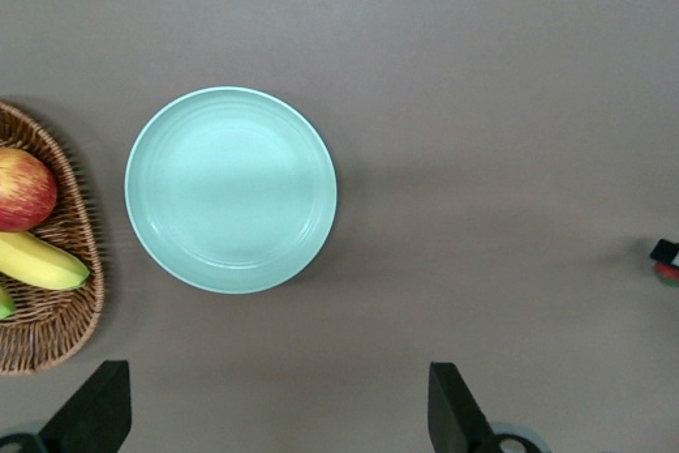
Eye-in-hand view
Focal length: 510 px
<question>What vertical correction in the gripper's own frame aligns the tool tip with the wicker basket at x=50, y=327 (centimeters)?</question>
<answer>down by 12</answer>
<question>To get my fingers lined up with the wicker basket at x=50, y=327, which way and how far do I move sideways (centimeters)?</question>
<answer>left by 26</answer>
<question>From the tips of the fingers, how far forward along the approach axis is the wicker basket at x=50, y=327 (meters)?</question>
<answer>0.34</answer>
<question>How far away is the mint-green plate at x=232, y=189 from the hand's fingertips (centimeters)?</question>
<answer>34</answer>
